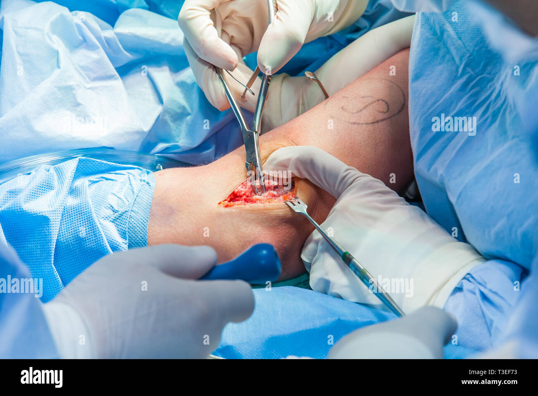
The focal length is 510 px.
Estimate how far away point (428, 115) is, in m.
0.53
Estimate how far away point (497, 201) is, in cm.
45.8
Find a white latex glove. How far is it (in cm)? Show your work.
Pixel: (375, 237)
Opposite edges: (270, 156), (449, 293)
Apparent size = √((449 - 270)² + (293 - 156)²) = 225 px
Real size ≈ 22.7 cm
Distance = focal length × real size / apparent size = 510 × 22.7 / 225 = 51.5 cm
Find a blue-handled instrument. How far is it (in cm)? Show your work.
Pixel: (249, 266)
Opposite edges: (200, 278), (279, 259)
Apparent size = √((279 - 200)² + (278 - 259)²) = 81 px
Real size ≈ 6.0 cm
Distance = focal length × real size / apparent size = 510 × 6.0 / 81 = 37.8 cm
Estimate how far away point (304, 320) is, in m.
0.47
